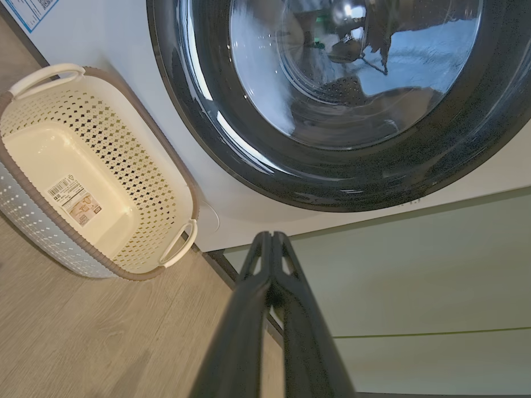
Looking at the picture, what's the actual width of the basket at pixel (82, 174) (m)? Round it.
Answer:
I'd say 0.30 m.
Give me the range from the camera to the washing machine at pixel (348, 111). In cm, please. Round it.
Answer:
It's 41 cm away.
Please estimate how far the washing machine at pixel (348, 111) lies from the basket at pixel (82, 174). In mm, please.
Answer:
About 472 mm.
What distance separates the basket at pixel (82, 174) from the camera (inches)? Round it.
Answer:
Somewhere near 20 in.
